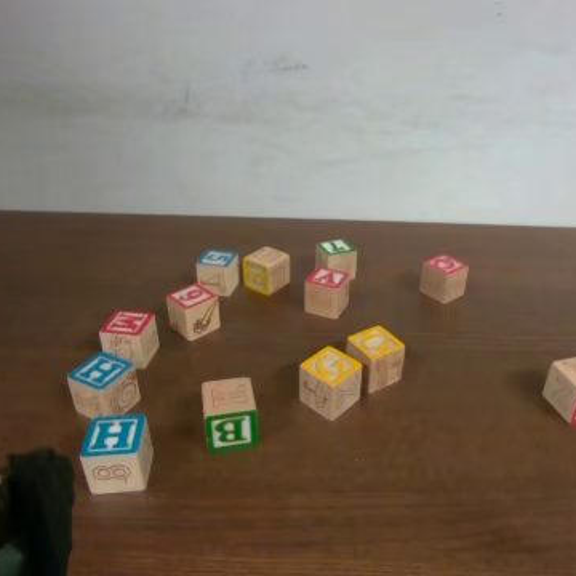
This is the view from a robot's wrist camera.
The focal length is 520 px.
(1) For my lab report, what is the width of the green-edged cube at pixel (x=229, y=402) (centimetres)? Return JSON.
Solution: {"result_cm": 2.9}
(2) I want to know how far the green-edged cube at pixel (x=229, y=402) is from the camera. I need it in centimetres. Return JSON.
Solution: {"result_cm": 30.6}
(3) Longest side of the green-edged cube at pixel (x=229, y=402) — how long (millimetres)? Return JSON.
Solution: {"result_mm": 42}
